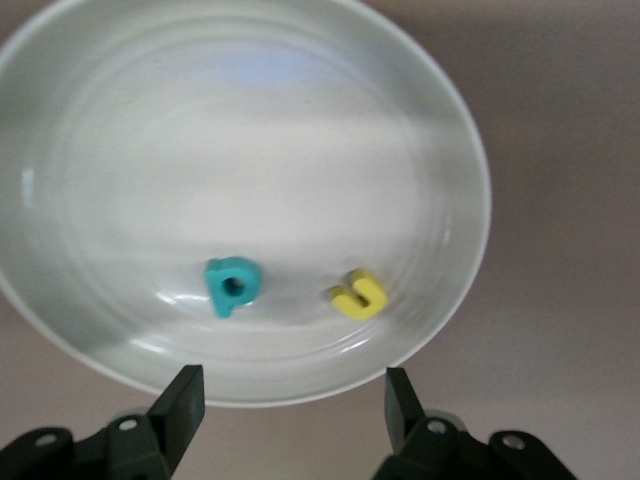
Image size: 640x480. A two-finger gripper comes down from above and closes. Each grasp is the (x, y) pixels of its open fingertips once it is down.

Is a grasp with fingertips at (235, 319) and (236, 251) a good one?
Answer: No

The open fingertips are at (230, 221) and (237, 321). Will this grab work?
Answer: No

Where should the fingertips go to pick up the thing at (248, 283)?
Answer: [[181, 278], [281, 291]]

